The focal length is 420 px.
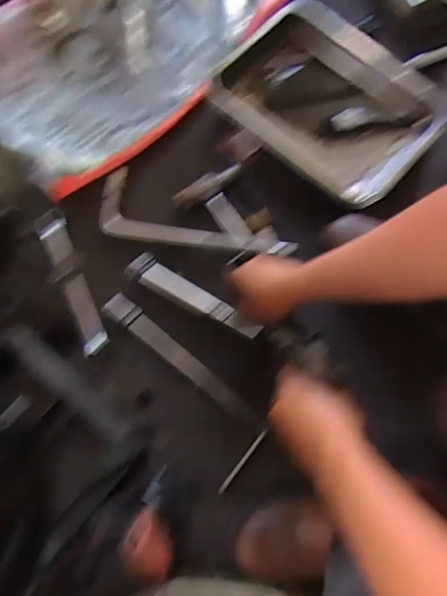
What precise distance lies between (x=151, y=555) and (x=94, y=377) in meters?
0.310

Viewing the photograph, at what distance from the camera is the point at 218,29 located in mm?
767

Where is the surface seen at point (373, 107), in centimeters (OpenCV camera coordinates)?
(26.1, -33.1, 70.6)

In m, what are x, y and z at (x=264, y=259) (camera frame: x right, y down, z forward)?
(0.055, -0.051, 0.546)

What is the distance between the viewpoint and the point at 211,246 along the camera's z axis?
648 millimetres

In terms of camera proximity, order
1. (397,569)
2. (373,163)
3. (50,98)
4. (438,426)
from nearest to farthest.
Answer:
1. (397,569)
2. (438,426)
3. (373,163)
4. (50,98)

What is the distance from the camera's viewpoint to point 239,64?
716 millimetres

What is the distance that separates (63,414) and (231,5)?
0.866 meters

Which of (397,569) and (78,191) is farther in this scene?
(78,191)

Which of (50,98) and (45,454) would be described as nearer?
(45,454)

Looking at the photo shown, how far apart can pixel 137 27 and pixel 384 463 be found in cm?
86.5

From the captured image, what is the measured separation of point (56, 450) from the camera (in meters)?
0.570

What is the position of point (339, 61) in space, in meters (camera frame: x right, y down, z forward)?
(0.208, -0.423, 0.729)

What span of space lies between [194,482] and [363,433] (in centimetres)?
30.2

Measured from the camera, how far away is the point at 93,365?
0.628 m

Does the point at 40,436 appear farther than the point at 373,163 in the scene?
No

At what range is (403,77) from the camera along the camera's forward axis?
69.6 centimetres

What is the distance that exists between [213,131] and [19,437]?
1.808 feet

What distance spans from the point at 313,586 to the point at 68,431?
0.374 metres

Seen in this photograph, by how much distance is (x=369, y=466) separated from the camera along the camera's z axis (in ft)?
1.110

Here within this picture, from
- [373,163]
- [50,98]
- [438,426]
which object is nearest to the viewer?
[438,426]

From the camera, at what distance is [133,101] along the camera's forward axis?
30.45 inches

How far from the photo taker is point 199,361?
62.1cm
